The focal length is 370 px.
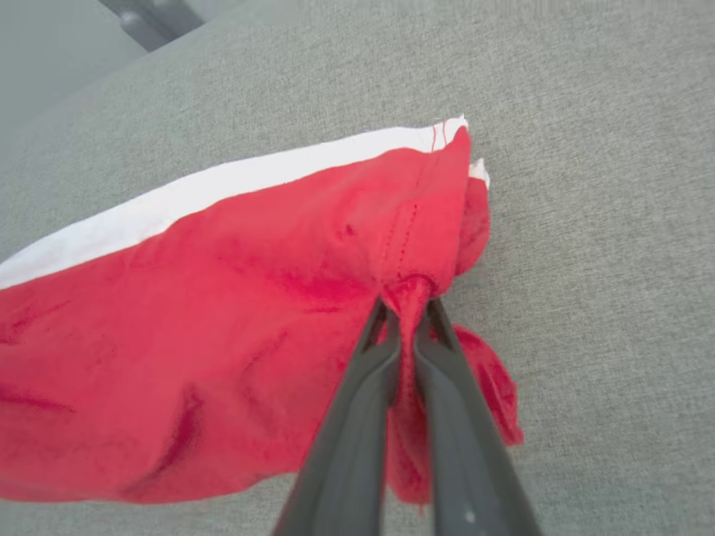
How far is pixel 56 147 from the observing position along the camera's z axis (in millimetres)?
298

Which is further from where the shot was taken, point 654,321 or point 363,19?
point 363,19

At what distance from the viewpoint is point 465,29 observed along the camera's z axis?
0.188 metres

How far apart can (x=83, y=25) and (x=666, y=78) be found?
2.441 feet

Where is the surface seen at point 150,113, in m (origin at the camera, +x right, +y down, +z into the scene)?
(-0.143, -0.107, 0.263)

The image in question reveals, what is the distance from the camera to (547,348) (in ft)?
0.466

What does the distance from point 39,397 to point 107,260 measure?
7.7 cm

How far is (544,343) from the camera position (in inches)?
5.62

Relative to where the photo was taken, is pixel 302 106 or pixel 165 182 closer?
pixel 302 106

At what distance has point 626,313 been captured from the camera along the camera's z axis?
5.31 inches

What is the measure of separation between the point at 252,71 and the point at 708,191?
0.251m

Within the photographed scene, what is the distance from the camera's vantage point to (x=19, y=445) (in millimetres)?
187

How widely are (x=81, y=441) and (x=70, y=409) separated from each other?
1.9 cm

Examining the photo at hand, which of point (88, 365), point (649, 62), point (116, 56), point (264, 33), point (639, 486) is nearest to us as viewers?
point (639, 486)

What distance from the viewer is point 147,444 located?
0.170m

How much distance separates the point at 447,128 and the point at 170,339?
16.7 centimetres

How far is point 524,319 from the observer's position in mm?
147

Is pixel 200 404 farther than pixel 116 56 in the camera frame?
No

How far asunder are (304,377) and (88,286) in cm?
14.5

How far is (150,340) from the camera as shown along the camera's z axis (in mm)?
189

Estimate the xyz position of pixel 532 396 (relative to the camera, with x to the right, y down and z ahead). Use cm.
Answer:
(7.0, 5.1, 14.1)

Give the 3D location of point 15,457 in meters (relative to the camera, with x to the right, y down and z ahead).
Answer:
(-0.167, 0.092, 0.185)

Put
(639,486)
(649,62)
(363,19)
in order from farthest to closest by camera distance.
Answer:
(363,19), (649,62), (639,486)
